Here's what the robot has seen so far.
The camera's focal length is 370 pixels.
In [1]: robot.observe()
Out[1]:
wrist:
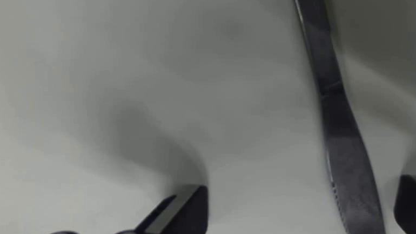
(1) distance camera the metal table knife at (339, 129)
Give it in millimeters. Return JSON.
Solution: {"answer_mm": 141}
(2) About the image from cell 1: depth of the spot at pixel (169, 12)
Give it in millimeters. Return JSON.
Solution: {"answer_mm": 127}
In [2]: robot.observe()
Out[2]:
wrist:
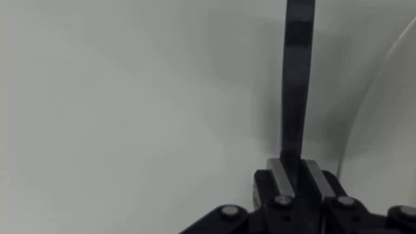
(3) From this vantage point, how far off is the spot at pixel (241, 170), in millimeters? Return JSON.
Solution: {"answer_mm": 186}
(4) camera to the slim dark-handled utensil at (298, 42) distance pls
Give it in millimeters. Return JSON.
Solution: {"answer_mm": 148}
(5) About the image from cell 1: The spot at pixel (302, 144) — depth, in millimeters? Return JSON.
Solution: {"answer_mm": 144}
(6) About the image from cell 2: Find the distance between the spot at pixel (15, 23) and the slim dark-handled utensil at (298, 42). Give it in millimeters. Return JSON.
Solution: {"answer_mm": 135}
